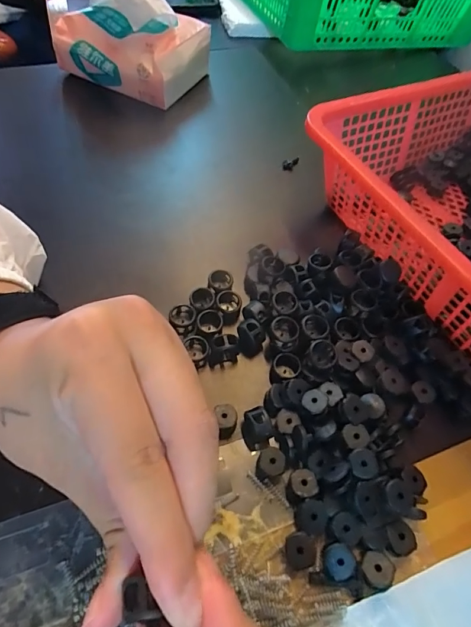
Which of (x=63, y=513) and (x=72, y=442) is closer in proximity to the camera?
(x=72, y=442)

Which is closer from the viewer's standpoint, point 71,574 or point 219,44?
point 71,574

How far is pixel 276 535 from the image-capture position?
7.74 inches

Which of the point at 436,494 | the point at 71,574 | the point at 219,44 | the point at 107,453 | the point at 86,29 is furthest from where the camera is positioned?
the point at 219,44

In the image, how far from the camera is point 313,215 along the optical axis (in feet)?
1.078

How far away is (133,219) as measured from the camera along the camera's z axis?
29.6 centimetres

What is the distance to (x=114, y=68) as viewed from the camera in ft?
1.133

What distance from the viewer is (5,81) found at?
1.219 feet

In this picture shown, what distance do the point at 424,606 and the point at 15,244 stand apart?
27.6 centimetres

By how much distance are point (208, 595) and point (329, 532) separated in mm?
87

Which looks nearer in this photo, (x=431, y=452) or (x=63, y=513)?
(x=63, y=513)

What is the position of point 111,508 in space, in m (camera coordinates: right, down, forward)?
(-0.041, 0.062, 0.134)

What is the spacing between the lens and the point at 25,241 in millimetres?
229

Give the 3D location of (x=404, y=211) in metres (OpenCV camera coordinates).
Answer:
(0.095, -0.060, 0.216)

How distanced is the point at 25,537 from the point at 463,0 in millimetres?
686

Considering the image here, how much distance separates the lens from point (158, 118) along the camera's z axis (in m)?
0.360

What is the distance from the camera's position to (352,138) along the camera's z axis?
0.290 metres

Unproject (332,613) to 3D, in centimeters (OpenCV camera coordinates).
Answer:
(4.1, 12.5, 18.3)

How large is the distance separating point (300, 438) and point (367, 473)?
0.111 ft

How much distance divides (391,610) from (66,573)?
0.141 metres

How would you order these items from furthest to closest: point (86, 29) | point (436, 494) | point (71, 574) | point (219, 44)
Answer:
1. point (219, 44)
2. point (86, 29)
3. point (436, 494)
4. point (71, 574)

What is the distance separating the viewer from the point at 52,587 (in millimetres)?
179

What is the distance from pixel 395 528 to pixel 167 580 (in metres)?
0.125
